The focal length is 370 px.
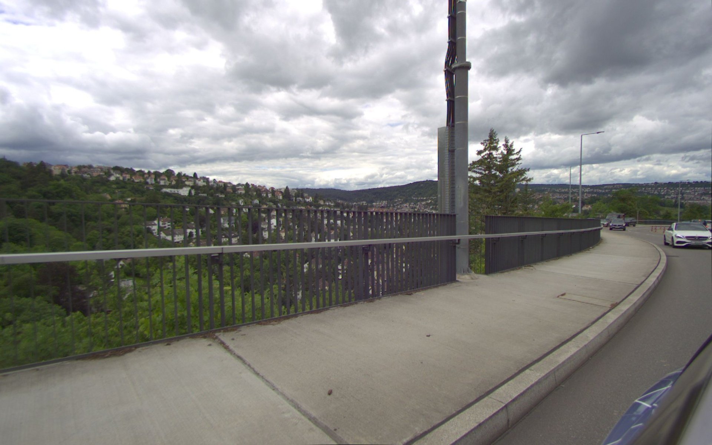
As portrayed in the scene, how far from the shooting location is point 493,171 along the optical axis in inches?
1320

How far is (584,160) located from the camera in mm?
39886

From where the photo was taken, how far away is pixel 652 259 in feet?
40.3

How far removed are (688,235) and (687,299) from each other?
17.9 m

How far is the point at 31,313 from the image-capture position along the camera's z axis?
3116 inches

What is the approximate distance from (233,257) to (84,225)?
1384 millimetres

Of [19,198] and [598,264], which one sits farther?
[598,264]

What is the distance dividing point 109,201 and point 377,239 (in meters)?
3.30

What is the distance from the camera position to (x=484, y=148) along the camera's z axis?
32.9 meters

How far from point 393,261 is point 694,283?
315 inches

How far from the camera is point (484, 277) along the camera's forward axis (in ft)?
25.1

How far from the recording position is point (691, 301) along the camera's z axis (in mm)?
6882

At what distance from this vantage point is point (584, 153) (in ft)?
131

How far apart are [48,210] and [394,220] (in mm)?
4232

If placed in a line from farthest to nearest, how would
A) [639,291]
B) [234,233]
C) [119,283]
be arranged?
[119,283]
[639,291]
[234,233]

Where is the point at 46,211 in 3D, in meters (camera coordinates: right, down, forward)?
(-2.46, -0.06, 2.98)

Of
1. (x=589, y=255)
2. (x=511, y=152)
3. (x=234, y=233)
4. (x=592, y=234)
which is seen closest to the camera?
(x=234, y=233)

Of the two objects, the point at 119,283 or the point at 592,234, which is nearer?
the point at 119,283

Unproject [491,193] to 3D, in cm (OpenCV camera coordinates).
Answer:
(1253, -212, 3296)

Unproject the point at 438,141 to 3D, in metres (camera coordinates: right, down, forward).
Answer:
(1.88, -1.58, 7.90)

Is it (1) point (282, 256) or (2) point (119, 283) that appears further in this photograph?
(2) point (119, 283)

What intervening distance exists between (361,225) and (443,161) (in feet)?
11.0

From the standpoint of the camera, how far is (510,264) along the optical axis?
9.00 meters
